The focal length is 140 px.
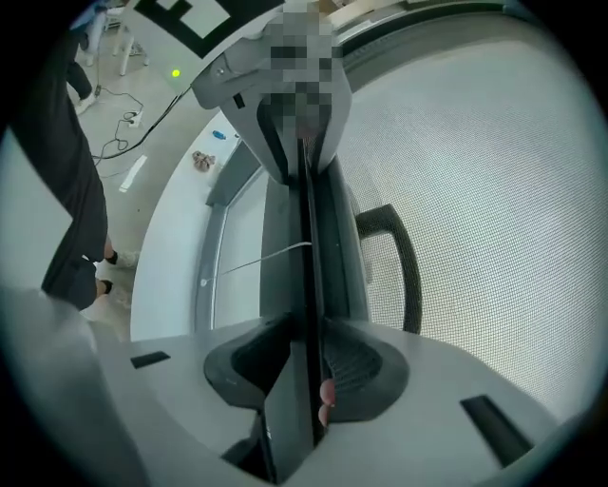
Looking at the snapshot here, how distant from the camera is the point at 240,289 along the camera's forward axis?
0.484 m

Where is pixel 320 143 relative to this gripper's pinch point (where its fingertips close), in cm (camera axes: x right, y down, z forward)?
(2.0, -14.7, 1.1)

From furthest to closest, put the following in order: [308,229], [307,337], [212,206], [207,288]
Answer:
[212,206]
[207,288]
[308,229]
[307,337]

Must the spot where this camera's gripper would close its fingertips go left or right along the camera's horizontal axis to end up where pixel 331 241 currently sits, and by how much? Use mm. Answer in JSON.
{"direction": "right", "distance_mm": 27}

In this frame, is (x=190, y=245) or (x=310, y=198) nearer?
(x=310, y=198)

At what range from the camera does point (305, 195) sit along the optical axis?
134 mm

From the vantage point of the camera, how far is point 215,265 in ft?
2.039

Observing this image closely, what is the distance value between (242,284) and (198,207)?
0.522m

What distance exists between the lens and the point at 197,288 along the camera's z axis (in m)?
0.557

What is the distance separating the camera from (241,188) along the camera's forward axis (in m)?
0.625

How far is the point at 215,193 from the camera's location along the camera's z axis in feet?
2.064

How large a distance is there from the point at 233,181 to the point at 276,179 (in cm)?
57.2

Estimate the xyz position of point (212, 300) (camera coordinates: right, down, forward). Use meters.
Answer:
(-0.436, 0.258, 0.569)

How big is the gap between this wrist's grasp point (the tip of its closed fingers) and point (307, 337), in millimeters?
21

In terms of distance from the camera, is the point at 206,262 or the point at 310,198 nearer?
the point at 310,198

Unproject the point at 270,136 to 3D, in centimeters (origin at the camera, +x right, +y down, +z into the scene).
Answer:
(-3.3, -9.7, 10.9)

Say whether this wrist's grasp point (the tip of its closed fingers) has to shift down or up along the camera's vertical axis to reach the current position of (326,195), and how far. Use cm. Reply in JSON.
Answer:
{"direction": "up", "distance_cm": 9.9}

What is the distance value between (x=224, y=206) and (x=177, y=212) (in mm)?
255

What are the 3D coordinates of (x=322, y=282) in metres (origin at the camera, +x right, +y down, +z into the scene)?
(0.013, 0.030, 0.113)

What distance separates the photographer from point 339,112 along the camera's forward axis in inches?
3.68

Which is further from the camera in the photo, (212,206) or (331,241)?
(212,206)

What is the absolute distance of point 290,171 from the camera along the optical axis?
14.8cm

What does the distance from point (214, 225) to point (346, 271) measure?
2.529 feet

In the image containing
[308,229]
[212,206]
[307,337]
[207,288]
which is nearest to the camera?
[307,337]

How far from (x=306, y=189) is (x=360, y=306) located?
0.114 metres

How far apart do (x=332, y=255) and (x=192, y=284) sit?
73.0 cm

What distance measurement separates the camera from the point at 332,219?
12.3 centimetres
